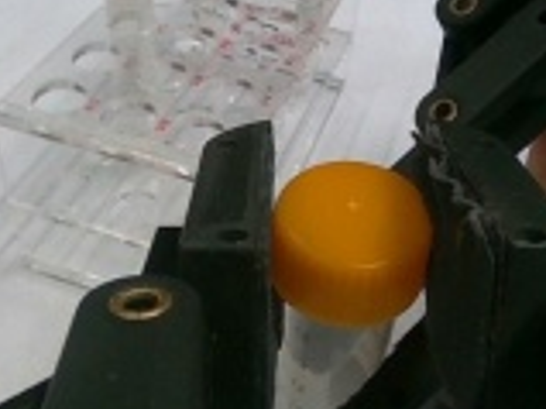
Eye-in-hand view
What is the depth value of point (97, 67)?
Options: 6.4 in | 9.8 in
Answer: 9.8 in
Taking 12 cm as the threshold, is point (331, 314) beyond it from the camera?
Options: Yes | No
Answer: No
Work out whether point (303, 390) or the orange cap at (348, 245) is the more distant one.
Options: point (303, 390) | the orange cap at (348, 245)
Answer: point (303, 390)
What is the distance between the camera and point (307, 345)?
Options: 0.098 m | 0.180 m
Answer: 0.098 m
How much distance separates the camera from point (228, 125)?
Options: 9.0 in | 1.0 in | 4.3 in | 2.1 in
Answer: 9.0 in
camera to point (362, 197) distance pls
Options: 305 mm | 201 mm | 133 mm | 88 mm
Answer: 88 mm
